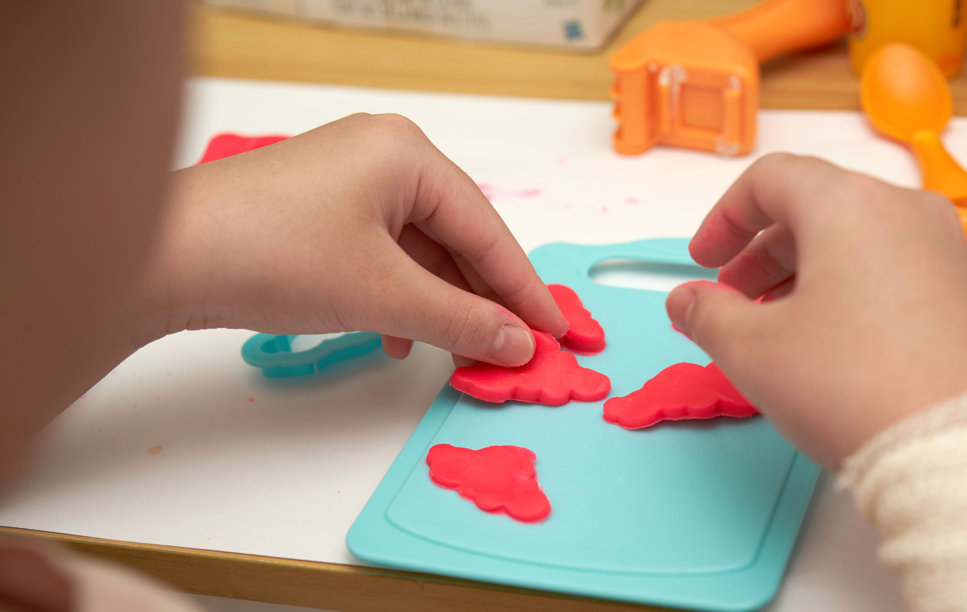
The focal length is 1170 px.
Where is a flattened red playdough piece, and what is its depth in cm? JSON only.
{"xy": [535, 377], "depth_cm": 41.0}
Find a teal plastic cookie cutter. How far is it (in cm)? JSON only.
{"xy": [305, 360], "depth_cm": 43.6}
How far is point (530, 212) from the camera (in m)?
0.521
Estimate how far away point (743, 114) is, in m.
0.525
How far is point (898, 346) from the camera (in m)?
0.314
